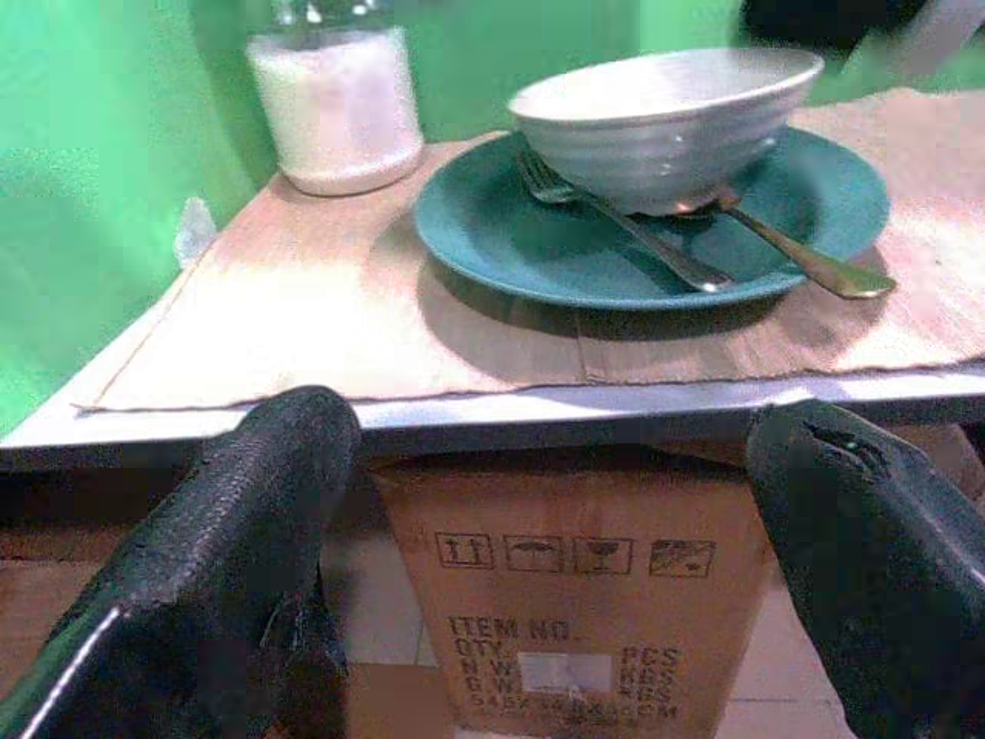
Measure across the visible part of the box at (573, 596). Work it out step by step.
Physical size ≈ 30.4 cm
Edge pixels: (420, 603), (763, 588)
Apparent size = sqrt((763 - 420)^2 + (603 - 588)^2) = 343 px
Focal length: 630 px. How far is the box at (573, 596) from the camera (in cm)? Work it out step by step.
Distance from the camera = focal length * physical size / apparent size = 630 * 30.4 / 343 = 55.8 cm
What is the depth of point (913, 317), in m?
0.27
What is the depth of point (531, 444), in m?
0.26
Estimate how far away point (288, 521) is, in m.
0.07
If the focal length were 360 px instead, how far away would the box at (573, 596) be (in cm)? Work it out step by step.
Distance from the camera = focal length * physical size / apparent size = 360 * 30.4 / 343 = 31.9 cm
